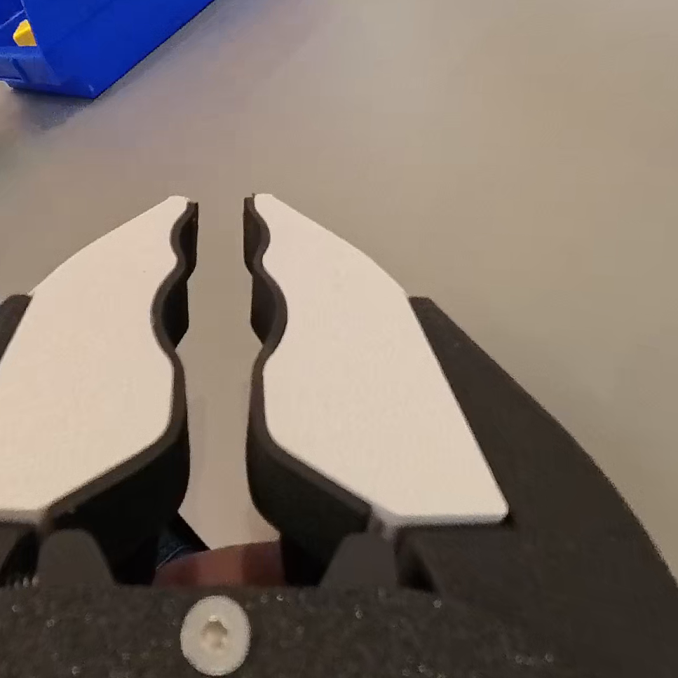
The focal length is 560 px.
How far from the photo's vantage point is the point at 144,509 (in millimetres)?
73

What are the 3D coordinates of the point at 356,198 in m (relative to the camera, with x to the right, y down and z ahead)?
(0.005, -0.057, 0.224)

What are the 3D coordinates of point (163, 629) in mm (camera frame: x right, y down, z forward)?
(-16, 25, 53)

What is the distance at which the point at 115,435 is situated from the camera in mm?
70

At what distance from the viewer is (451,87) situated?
0.818 feet

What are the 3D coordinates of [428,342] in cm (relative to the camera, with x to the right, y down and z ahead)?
(1.2, -0.1, 9.2)

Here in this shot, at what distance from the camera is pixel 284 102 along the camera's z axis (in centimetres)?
28.9

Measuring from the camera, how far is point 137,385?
0.250ft

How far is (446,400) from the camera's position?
84 mm

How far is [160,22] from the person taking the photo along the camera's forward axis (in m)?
0.400

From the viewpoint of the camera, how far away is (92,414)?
0.071m

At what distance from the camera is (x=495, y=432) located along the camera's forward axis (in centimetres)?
8.1
